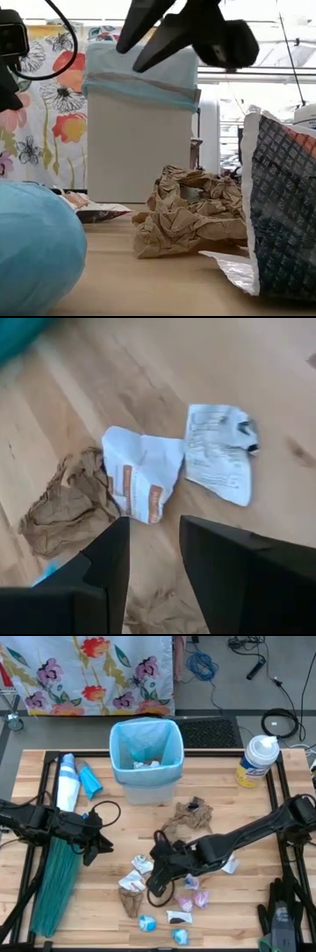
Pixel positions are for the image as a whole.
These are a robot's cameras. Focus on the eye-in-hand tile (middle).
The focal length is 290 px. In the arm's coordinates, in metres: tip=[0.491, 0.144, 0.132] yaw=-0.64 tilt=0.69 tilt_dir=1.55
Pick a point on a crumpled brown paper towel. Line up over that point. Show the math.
Crumpled brown paper towel: pixel (65, 508)
Where the gripper would land: (212, 528)
Gap right in the image ≈ -0.120 m
Gap up in the image ≈ 0.018 m
Image right, in the arm's axes = (cos(yaw), sin(yaw)) = (cos(-0.64), sin(-0.64)) = (0.802, -0.597)
Image up, in the arm's axes = (-sin(yaw), cos(yaw)) = (0.597, 0.802)
Move = gap right × image right + gap up × image up = -0.120 × (0.802, -0.597) + 0.018 × (0.597, 0.802) = (-0.085, 0.086) m
Goal = tip + move = (0.491, 0.144) + (-0.085, 0.086) = (0.406, 0.230) m
Distance to move = √((-0.085)² + 0.086²) = 0.121 m
Already lined up (within 0.02 m)? 0.121 ≥ 0.02, so no
